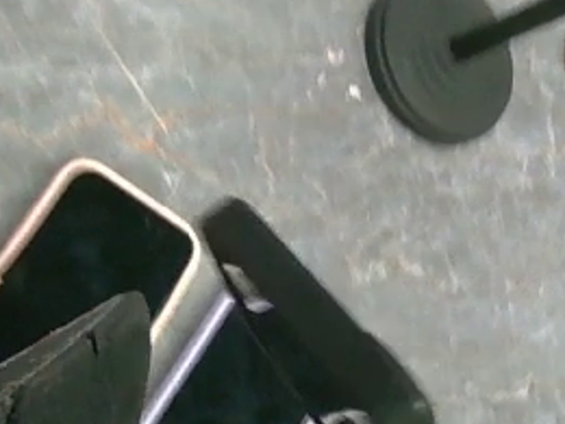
What distance is pixel column 537, row 351 from the camera at?
[a] 1088 millimetres
[b] 268 millimetres
[c] 540 millimetres
[c] 540 millimetres

how far is it pixel column 203, row 64 to pixel column 281, row 142
[a] 85 millimetres
[b] 183 millimetres
[c] 125 millimetres
[d] 58 millimetres
[d] 58 millimetres

Is pixel column 392, row 122 nearer to the point the photo was taken from than pixel column 98, row 148?
[a] No
[b] Yes
[a] No

How far away does pixel column 116, row 348 sit from the point where this was shot?
[a] 136 millimetres
[b] 285 millimetres
[a] 136 millimetres

Give me the range from the camera to pixel column 281, row 142.
[a] 820 millimetres
[b] 262 millimetres
[c] 1452 millimetres
[d] 463 millimetres
[d] 463 millimetres

